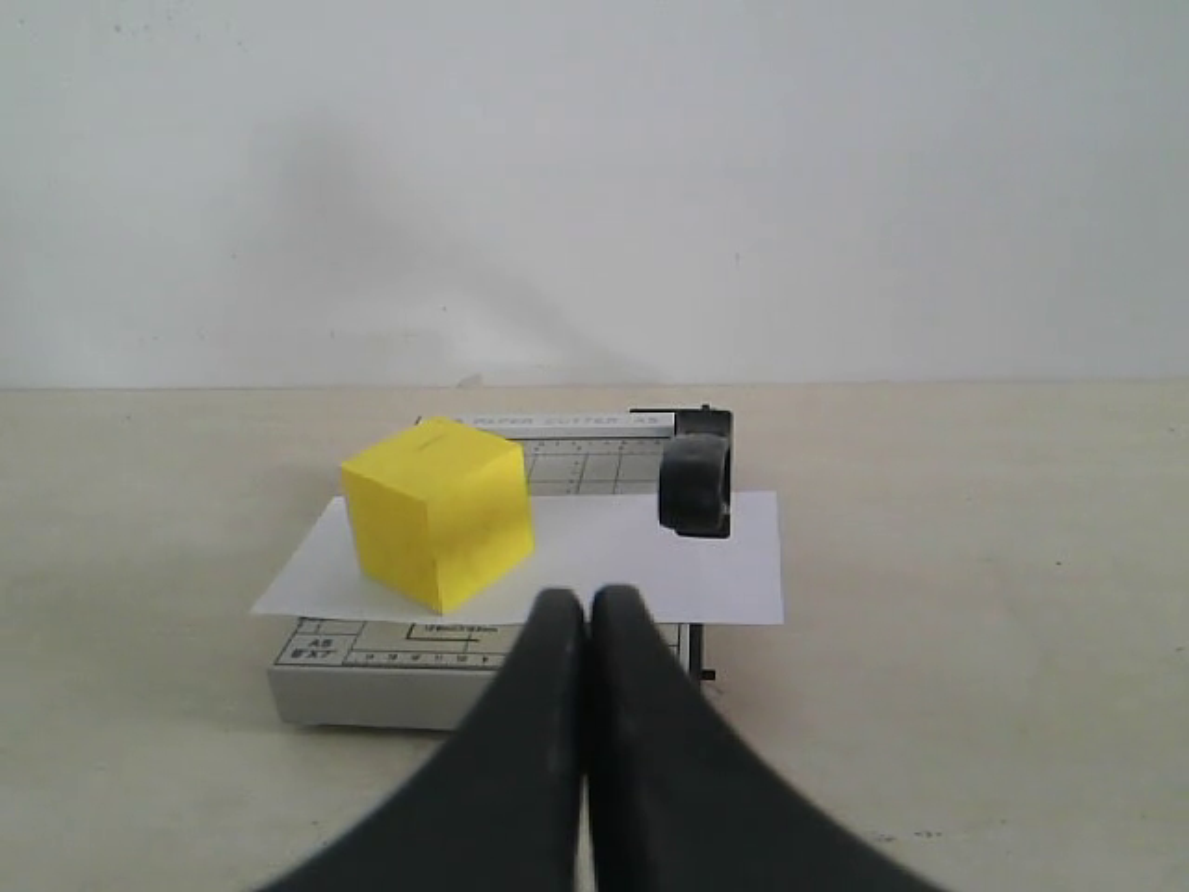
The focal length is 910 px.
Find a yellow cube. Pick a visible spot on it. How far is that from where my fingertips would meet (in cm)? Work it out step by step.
Where the fingertips would meet: at (587, 650), depth ≈ 12.0 cm
Yellow cube: at (439, 511), depth ≈ 39.3 cm
Ahead = object depth - fingertip depth = 39.3 - 12.0 = 27.3 cm
Right of the fingertips ≈ -6.5 cm
Down from the fingertips ≈ 1.3 cm
Total distance = √(ahead² + right² + down²) = √(27.3² + (-6.5)² + 1.3²) = 28.1 cm
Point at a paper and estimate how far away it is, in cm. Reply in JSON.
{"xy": [597, 539], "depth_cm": 45.7}
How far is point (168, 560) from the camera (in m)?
0.55
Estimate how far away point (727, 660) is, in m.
0.43
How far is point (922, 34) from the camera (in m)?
0.58
